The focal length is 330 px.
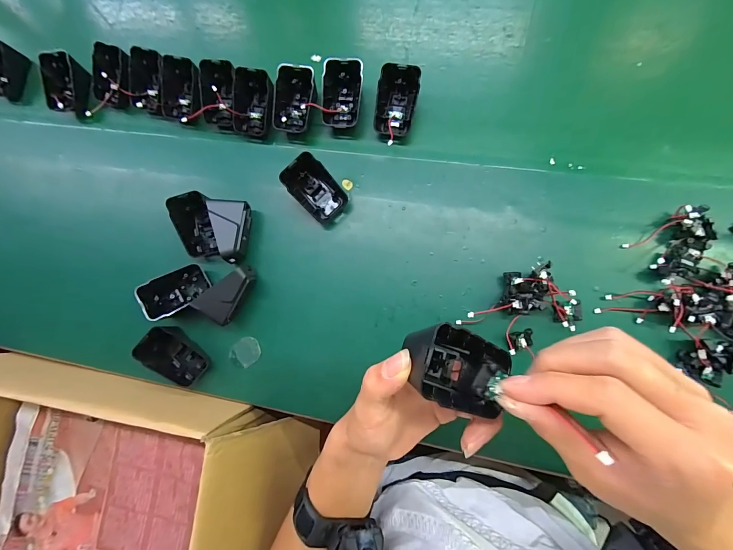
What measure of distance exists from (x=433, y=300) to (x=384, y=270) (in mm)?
61

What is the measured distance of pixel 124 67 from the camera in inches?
15.83

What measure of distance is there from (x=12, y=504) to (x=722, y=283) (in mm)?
864

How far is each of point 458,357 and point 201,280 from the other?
0.999ft

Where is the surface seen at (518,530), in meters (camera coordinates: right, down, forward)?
(0.138, 0.232, 0.299)

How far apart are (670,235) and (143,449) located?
0.650 metres

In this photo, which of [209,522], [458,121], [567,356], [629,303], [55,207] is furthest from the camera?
[55,207]

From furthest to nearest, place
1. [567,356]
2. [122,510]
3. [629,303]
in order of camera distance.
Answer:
1. [122,510]
2. [629,303]
3. [567,356]

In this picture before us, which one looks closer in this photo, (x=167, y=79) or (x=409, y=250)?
(x=409, y=250)

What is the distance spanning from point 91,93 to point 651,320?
0.703 metres

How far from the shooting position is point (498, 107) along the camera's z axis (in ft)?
1.249

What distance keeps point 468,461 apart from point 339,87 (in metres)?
0.477

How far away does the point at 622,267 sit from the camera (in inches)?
12.95

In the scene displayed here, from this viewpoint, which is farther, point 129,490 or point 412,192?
point 129,490

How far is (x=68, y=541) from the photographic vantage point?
431 mm

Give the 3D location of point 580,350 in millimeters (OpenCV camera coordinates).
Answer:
(106, 37, 163)

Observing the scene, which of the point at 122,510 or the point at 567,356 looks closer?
the point at 567,356

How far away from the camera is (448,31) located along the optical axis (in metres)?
0.394

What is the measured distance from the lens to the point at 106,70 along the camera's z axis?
0.408 metres

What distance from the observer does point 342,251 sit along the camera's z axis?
36.8 centimetres

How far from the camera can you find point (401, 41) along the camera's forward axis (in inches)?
15.68

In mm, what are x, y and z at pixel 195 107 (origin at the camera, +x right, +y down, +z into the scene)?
(-205, -201, 396)

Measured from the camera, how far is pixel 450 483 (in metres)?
0.360
